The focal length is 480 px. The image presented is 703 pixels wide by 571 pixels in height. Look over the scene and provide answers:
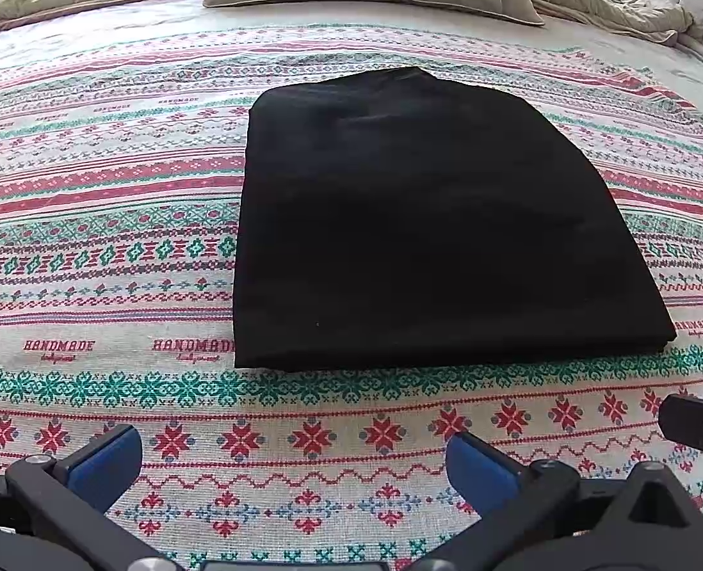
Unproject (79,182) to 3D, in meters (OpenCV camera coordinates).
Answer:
(-0.194, -0.078, 0.301)

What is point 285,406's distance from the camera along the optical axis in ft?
0.617

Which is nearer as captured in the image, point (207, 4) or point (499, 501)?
point (499, 501)

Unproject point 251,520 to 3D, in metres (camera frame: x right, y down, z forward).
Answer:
(-0.034, 0.083, 0.153)

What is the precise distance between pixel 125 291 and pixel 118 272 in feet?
0.057

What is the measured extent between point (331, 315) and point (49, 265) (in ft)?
0.567

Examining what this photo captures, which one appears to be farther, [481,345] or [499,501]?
[481,345]

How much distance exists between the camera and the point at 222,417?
0.595 ft

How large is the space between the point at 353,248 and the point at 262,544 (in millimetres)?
137

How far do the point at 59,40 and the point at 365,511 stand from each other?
0.923m

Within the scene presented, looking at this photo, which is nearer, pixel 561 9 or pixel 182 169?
pixel 182 169

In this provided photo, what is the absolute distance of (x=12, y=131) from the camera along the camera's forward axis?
379mm

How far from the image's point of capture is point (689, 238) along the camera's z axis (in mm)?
303

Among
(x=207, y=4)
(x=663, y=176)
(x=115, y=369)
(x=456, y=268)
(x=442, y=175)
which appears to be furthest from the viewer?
(x=207, y=4)

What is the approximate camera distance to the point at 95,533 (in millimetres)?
61

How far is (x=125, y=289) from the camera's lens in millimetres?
228

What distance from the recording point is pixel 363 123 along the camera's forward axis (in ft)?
0.984

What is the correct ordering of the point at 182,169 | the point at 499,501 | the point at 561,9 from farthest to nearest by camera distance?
the point at 561,9
the point at 182,169
the point at 499,501

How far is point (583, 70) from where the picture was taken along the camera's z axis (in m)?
0.596

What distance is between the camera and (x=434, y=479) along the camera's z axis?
0.170m

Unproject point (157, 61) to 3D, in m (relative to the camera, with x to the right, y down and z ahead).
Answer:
(-0.225, -0.278, 0.501)

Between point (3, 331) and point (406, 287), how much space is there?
0.677ft

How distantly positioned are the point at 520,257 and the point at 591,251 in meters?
0.052
